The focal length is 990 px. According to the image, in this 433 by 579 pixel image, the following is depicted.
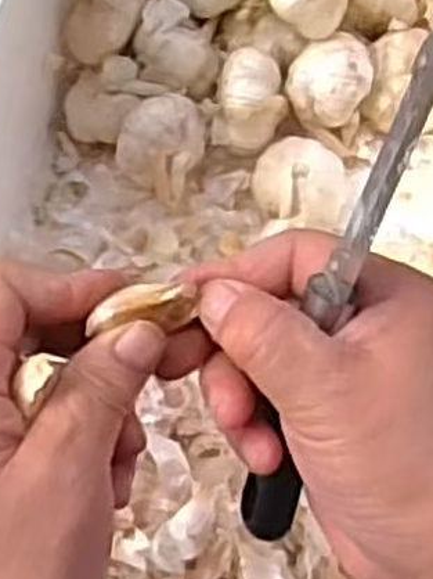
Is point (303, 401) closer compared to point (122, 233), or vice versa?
point (303, 401)

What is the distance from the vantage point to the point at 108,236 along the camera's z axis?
0.559 meters

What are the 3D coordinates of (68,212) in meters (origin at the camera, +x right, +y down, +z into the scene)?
(-0.088, -0.045, 0.580)

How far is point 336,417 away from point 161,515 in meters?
0.196

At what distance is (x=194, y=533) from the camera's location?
45.3 cm

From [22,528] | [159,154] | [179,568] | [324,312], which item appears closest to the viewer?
[22,528]

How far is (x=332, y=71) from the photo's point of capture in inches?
22.23

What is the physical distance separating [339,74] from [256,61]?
49mm

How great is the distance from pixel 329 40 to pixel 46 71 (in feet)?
0.542

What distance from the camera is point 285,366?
278mm

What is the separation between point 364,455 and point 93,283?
91 mm

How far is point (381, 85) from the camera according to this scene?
0.579 m

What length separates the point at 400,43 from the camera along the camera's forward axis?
0.580 meters

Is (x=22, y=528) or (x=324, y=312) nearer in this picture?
(x=22, y=528)

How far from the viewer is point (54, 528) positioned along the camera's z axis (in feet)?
0.852

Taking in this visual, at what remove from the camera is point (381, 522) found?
27.8 cm

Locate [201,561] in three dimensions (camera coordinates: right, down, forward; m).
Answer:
(-0.007, 0.122, 0.461)

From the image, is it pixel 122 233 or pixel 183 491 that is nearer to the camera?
pixel 183 491

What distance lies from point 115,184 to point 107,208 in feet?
0.049

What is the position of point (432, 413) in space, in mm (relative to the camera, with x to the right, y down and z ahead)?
(58, 33, 275)

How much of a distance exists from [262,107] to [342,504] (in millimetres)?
311

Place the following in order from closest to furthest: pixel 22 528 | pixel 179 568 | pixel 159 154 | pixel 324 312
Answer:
pixel 22 528 → pixel 324 312 → pixel 179 568 → pixel 159 154

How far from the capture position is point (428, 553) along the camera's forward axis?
275 millimetres
